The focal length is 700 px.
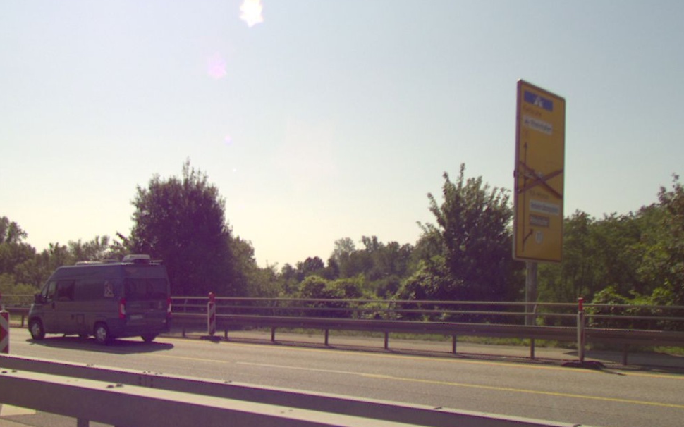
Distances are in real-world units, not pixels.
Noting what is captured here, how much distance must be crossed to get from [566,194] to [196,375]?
13985 mm

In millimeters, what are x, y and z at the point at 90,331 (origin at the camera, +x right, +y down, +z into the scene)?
(-7602, 3457, 20330)

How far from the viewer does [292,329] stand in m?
21.0

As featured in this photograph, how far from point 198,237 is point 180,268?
978cm

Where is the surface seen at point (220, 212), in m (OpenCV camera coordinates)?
(-5.44, -0.05, 30.88)

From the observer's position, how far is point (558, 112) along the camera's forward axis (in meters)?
23.2

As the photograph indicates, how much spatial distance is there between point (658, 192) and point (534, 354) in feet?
24.5

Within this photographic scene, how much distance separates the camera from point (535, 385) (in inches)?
516

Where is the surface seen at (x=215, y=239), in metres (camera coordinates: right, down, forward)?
(-5.52, 1.10, 30.15)

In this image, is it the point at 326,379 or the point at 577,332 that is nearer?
the point at 326,379

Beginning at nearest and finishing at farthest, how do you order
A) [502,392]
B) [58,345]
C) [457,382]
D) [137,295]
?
[502,392] → [457,382] → [137,295] → [58,345]

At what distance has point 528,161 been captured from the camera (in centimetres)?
2167

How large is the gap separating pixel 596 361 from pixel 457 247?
29.9 feet

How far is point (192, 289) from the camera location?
20.7 metres

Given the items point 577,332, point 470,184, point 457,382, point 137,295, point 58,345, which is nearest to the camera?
point 457,382

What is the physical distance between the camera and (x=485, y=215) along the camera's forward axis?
27186 mm

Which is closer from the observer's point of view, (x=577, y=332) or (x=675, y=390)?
(x=675, y=390)

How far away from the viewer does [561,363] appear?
1658 centimetres

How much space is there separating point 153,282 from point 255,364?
482 cm

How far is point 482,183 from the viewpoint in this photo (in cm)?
2650

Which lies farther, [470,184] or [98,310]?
[470,184]

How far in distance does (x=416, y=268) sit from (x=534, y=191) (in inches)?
284

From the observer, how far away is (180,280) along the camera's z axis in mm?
20326
